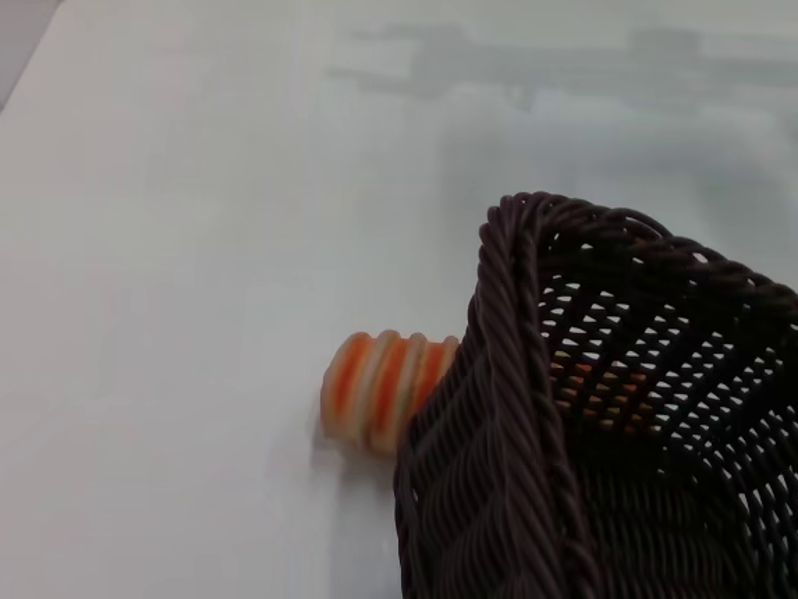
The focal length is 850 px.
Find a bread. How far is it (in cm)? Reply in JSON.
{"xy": [387, 387], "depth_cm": 35.2}
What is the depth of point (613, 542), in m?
0.338
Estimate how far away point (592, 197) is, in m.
0.483
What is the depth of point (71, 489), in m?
0.386
